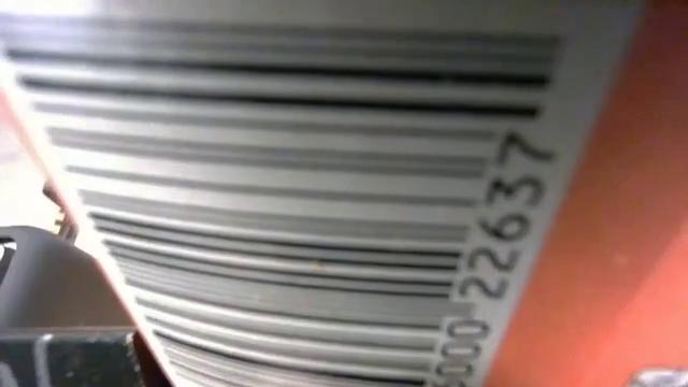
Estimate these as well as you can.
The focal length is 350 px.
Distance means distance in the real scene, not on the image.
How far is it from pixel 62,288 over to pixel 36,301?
2.3 centimetres
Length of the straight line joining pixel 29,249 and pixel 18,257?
0.9 centimetres
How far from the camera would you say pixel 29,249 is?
24.7 centimetres
